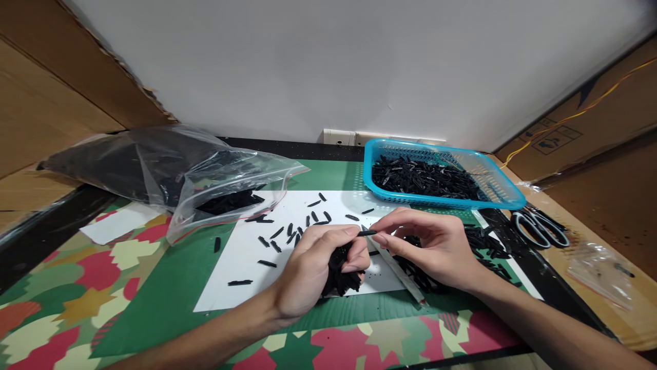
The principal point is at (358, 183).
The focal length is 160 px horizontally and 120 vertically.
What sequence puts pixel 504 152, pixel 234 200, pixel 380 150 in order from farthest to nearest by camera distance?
1. pixel 504 152
2. pixel 380 150
3. pixel 234 200

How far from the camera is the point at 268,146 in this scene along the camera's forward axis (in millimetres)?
406

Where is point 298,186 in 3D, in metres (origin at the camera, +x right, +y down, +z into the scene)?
(-0.119, 0.008, 0.325)

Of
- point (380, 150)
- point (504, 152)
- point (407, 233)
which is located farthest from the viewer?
point (504, 152)

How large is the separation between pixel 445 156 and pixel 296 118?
37.7cm

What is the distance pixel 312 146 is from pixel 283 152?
0.082 metres

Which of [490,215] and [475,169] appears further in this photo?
[475,169]

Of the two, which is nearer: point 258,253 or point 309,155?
point 258,253

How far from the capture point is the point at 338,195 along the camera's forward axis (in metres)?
0.318

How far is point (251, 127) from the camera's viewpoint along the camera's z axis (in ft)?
1.275

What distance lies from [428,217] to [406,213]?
2.3 centimetres

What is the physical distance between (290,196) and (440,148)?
0.373 meters

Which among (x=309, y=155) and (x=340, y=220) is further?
(x=309, y=155)

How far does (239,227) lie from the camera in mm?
248

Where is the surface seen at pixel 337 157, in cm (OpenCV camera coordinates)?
(-5.3, -8.7, 40.8)

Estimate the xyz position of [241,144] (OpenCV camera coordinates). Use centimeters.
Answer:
(-28.7, -12.8, 40.3)

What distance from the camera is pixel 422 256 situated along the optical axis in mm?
163

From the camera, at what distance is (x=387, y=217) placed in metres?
0.178

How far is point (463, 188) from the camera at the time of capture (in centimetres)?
35.7

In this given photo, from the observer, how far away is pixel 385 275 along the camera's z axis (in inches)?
8.98

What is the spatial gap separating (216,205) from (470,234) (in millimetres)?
418

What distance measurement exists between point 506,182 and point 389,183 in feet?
0.779

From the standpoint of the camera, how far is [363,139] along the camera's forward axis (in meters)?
0.448
